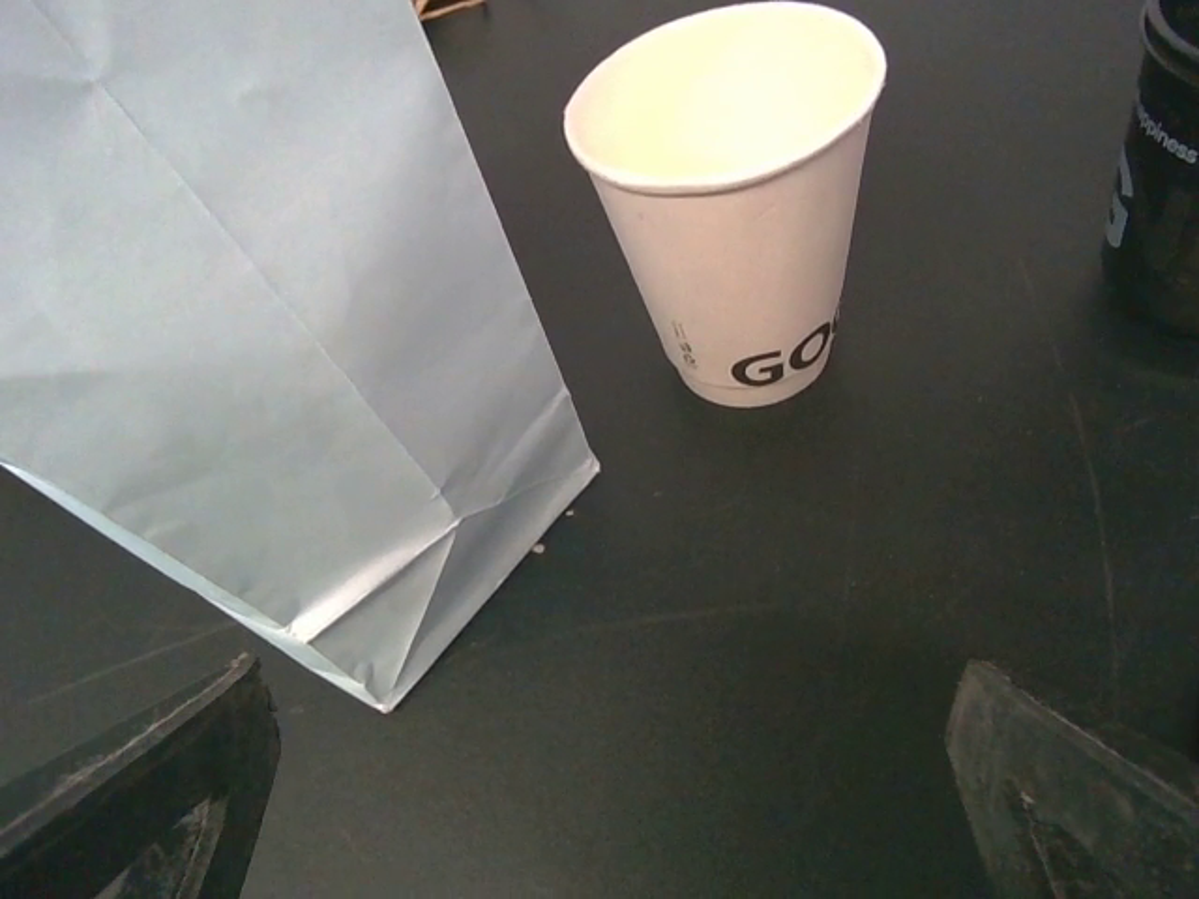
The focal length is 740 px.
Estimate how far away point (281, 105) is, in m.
0.132
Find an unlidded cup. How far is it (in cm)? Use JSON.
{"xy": [718, 132], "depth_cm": 24.2}
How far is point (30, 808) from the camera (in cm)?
6.2
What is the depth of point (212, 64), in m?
0.122
